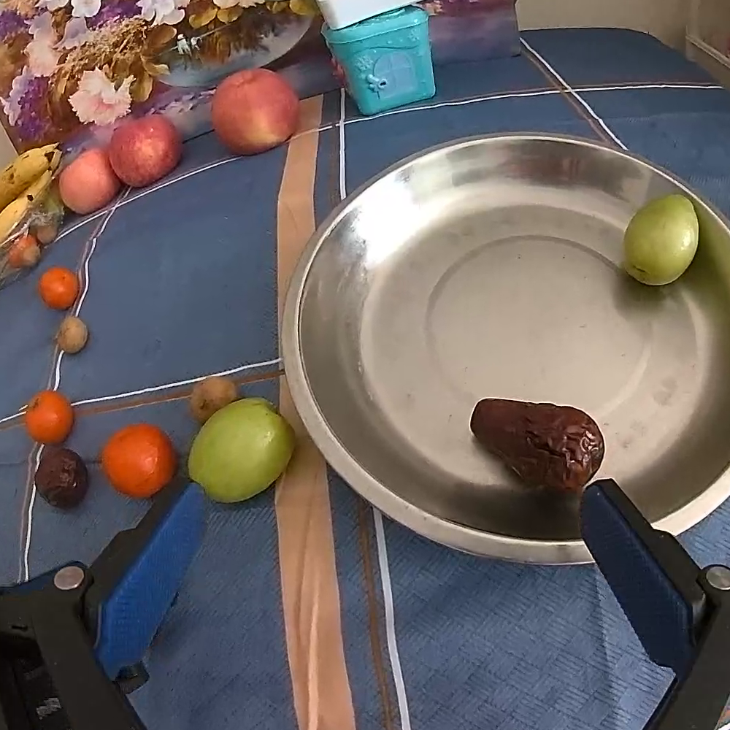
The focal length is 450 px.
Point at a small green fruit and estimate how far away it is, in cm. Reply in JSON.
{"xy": [662, 233], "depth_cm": 18.2}
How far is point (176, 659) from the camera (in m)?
0.154
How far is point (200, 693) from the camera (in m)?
0.144
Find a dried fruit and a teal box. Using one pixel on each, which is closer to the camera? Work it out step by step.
Dried fruit: at (548, 444), depth ≈ 14.9 cm
Teal box: at (382, 55), depth ≈ 29.7 cm
Depths: 14.9 < 29.7
Closer to the camera: dried fruit
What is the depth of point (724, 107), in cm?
27.7
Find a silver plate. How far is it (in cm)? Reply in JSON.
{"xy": [471, 277], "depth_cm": 23.1}
